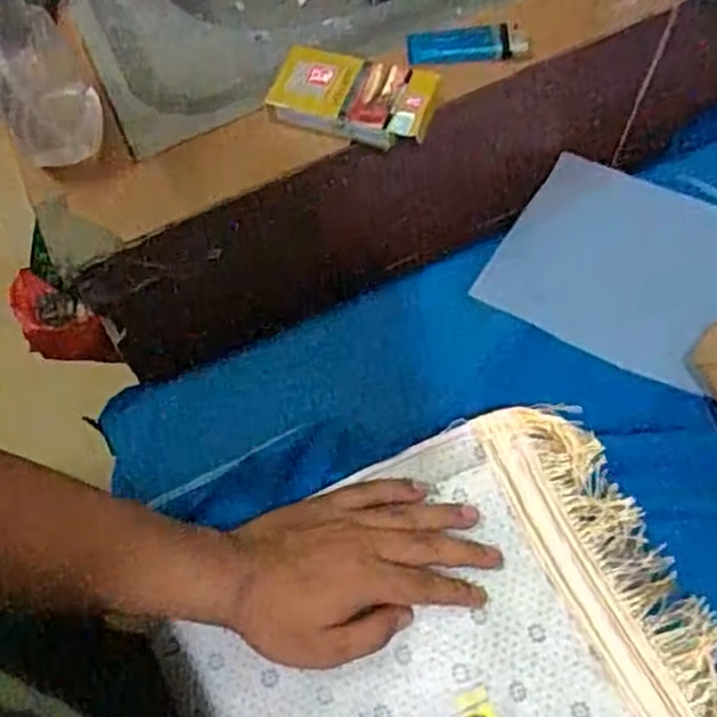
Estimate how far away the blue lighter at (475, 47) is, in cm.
51.1
